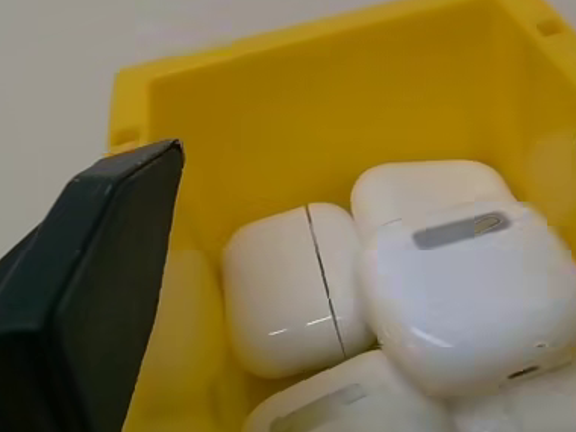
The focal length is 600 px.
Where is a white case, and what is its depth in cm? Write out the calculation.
Position in the image: (353, 416)
Opposite edges: (249, 418), (444, 407)
Apparent size = √((444 - 249)² + (418 - 407)²) = 195 px
Real size ≈ 4.5 cm
Distance = focal length · real size / apparent size = 600 · 4.5 / 195 = 13.8 cm
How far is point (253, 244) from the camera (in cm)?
16.9
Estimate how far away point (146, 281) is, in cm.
8.1
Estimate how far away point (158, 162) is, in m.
0.091
